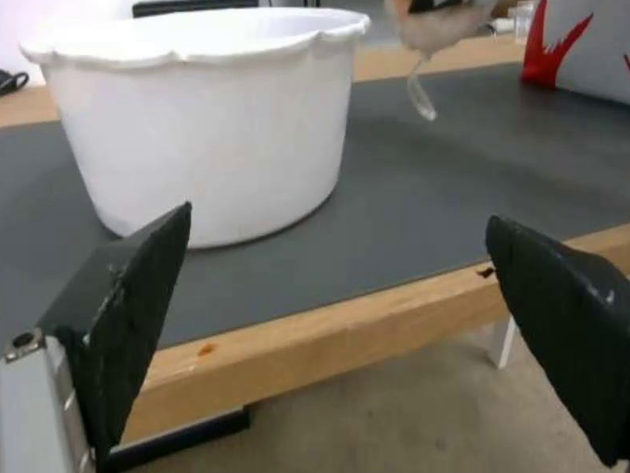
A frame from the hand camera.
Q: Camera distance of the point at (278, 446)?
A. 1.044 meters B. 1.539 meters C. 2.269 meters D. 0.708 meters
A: A. 1.044 meters
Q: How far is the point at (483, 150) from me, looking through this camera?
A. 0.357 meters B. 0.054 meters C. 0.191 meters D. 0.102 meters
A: A. 0.357 meters
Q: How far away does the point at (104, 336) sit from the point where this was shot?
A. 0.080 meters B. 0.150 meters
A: A. 0.080 meters
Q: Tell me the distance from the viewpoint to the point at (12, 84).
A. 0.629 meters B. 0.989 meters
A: A. 0.629 meters
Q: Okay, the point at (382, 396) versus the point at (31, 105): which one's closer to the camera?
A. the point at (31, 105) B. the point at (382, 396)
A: A. the point at (31, 105)
